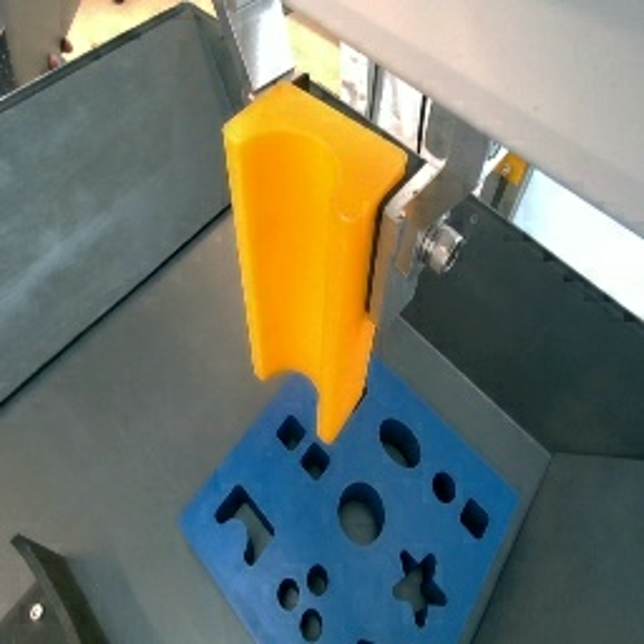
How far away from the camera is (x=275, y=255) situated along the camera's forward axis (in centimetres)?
14.5

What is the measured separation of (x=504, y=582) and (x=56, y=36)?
112.9 centimetres

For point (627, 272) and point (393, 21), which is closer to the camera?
point (393, 21)

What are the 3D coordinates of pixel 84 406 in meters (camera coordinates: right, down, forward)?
(-0.269, 0.074, 0.455)

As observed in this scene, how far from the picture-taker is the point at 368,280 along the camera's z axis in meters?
0.126

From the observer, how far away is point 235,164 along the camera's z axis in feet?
0.403

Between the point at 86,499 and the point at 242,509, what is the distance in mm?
167

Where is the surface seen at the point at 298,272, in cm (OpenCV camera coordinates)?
(-0.6, -1.4, 15.0)

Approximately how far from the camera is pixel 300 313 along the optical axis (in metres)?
0.164

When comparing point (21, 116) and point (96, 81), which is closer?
point (21, 116)

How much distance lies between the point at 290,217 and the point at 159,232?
45.5 centimetres

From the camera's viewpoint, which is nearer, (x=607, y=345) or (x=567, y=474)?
(x=607, y=345)

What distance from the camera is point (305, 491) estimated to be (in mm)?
369

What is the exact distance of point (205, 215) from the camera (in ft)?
1.875

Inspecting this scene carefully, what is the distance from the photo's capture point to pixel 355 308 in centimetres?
13.1

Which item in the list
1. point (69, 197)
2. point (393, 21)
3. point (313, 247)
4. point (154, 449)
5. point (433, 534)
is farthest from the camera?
point (69, 197)

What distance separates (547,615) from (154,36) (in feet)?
2.213

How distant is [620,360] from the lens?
358 millimetres

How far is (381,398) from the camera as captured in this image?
411mm

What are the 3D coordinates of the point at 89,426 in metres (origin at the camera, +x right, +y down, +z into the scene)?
(-0.257, 0.089, 0.444)

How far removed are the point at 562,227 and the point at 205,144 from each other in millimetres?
463

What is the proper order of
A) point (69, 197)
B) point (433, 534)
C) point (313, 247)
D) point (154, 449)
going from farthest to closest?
1. point (69, 197)
2. point (154, 449)
3. point (433, 534)
4. point (313, 247)

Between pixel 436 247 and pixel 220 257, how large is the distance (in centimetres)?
47.7
